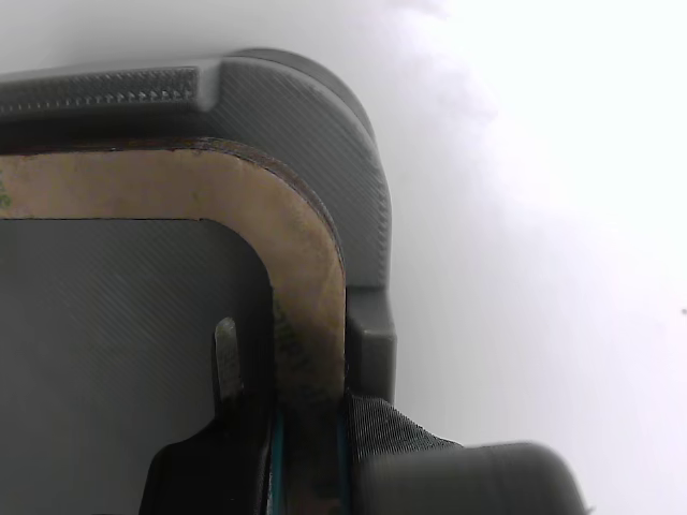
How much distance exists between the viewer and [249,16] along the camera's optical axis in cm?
17.7

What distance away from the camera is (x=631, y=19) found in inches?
7.02

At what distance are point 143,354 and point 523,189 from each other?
10.8cm

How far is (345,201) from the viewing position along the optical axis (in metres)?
0.14

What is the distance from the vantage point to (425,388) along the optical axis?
21.3 cm

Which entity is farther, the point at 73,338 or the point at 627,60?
the point at 627,60

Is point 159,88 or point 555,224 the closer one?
point 159,88

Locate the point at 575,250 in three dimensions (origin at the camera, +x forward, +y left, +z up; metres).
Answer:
(0.200, -0.062, 0.007)

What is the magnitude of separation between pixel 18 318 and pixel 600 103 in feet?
0.51

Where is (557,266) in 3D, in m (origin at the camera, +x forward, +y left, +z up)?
(0.202, -0.057, 0.002)

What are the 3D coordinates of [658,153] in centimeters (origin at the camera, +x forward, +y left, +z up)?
(19.1, -8.6, 3.4)

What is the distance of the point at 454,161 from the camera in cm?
19.1

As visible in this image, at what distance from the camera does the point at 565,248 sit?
20.0 centimetres

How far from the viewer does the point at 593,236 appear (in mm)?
199

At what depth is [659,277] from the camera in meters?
0.20

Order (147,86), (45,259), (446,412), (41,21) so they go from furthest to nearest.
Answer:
(446,412)
(41,21)
(45,259)
(147,86)

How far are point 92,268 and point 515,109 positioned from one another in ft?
0.37

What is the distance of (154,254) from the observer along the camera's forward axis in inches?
5.60

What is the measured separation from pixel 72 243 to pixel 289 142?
49 millimetres

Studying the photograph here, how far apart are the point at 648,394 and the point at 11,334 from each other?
18.6 centimetres

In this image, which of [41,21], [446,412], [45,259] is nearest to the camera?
[45,259]

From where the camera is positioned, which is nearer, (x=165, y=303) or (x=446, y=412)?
(x=165, y=303)

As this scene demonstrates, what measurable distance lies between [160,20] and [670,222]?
153 mm
